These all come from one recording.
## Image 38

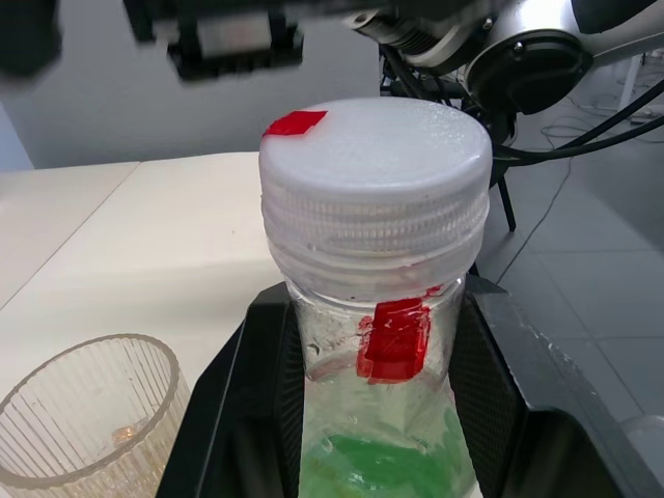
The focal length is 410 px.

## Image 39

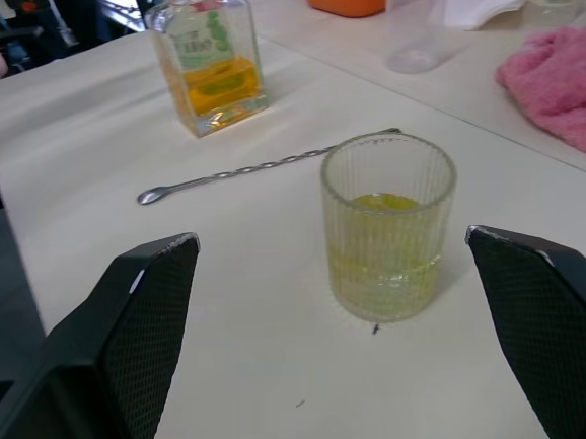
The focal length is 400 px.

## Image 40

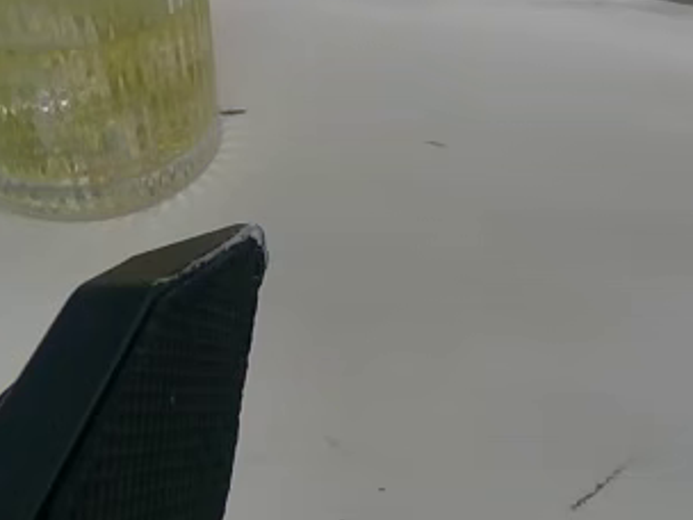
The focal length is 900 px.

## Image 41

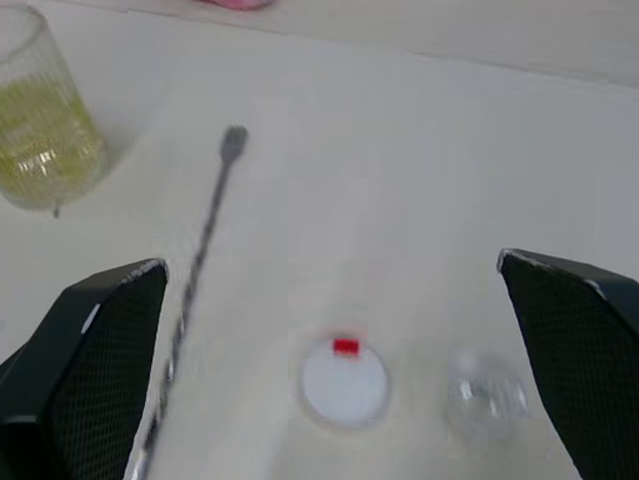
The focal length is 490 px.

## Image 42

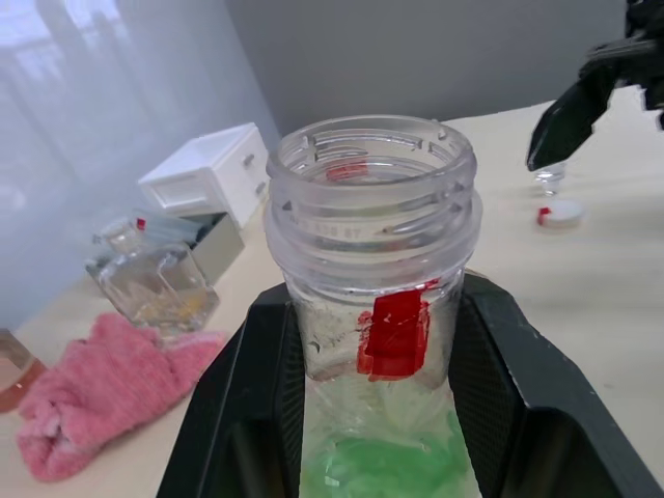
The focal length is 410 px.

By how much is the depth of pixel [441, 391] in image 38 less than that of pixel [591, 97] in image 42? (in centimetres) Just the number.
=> 13.0
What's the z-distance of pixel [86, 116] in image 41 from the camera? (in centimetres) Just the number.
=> 27.2
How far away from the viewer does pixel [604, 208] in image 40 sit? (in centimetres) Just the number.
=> 24.3
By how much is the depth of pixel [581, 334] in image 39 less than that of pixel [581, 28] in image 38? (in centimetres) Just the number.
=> 16.2
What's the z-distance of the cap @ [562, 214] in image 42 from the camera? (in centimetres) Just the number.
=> 38.7
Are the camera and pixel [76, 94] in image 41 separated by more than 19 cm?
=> yes
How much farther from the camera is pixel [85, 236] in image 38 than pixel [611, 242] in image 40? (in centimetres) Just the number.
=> 22.0
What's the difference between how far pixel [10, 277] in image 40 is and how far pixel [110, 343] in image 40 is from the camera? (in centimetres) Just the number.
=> 15.8
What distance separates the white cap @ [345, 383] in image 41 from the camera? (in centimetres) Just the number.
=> 21.5
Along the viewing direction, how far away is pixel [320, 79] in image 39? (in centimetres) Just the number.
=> 47.5
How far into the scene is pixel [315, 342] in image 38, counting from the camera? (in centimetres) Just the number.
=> 7.5
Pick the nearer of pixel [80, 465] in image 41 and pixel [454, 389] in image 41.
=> pixel [80, 465] in image 41
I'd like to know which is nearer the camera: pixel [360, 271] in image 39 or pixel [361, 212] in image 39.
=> pixel [361, 212] in image 39
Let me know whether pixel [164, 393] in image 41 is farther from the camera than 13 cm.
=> yes
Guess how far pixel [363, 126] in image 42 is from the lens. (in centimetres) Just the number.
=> 8.0
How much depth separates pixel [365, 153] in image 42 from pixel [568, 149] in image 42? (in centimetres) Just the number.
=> 14.3
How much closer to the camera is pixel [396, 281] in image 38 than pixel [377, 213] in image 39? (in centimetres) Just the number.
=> 11.9
